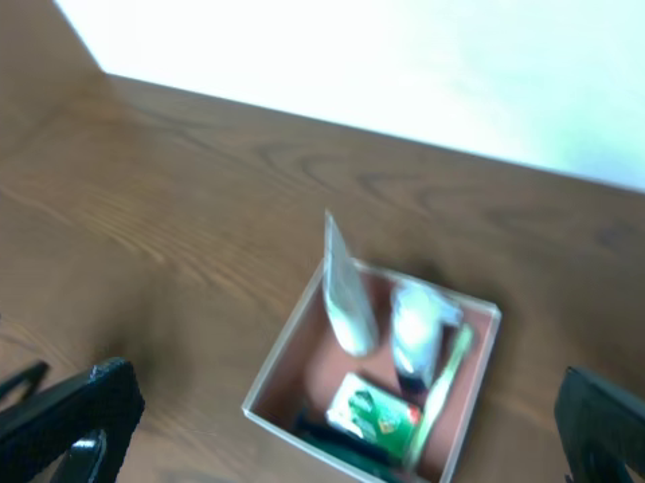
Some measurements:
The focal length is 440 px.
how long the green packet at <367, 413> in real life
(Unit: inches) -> 3.5 inches
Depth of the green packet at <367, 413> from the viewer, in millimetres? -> 452 millimetres
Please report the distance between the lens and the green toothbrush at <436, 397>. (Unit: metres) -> 0.462 metres
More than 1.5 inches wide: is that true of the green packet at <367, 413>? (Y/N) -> Y
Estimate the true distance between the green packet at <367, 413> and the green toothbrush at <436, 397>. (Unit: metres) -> 0.075 metres
